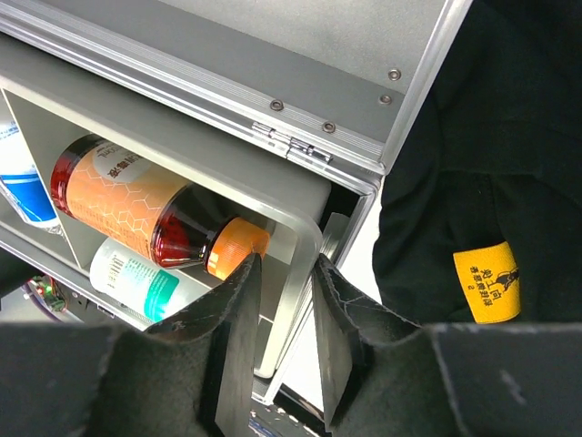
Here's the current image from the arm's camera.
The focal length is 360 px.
Give the depth of the point at <76, 71> relative to the camera. Roughly is fine.
Around 15 cm
I'd like the distance from the camera to the point at <184, 259>. Roughly is fine.
Around 16 cm
I'm checking: the point at <225, 43> further than 30 cm from the camera? Write 1 for yes and 0 for no.
0
For this image, determine the depth of the point at <200, 123>. Roughly is fine.
Around 14 cm
